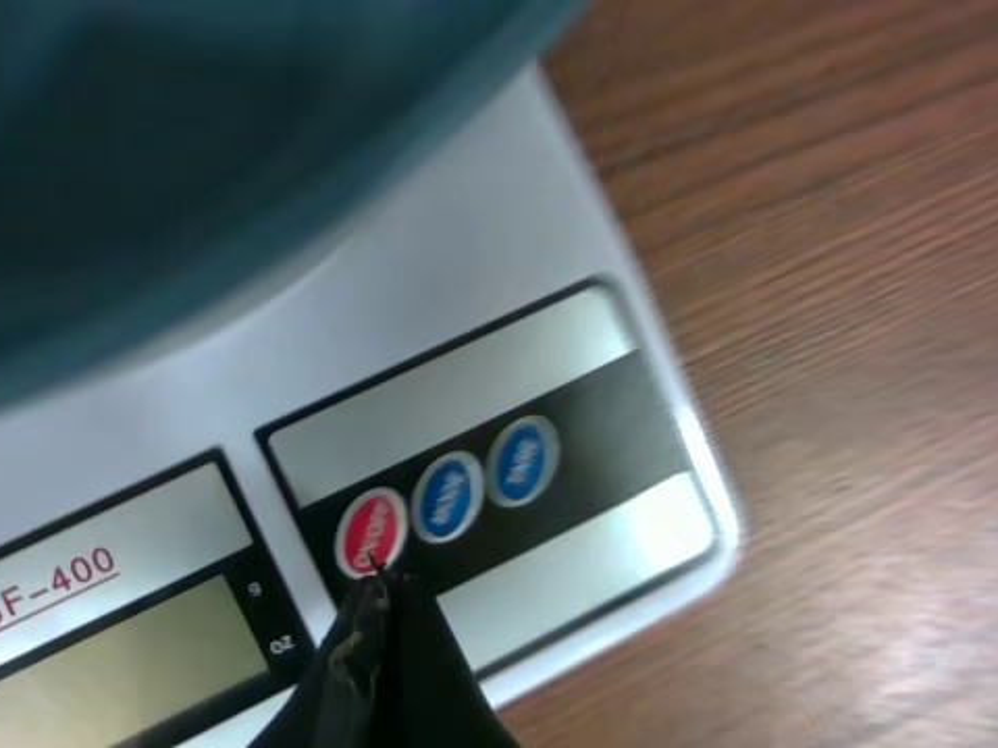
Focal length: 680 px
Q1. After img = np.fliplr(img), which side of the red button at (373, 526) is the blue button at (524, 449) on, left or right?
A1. left

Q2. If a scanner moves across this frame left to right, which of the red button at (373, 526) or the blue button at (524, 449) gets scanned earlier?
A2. the red button

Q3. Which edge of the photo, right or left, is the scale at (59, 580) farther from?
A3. right

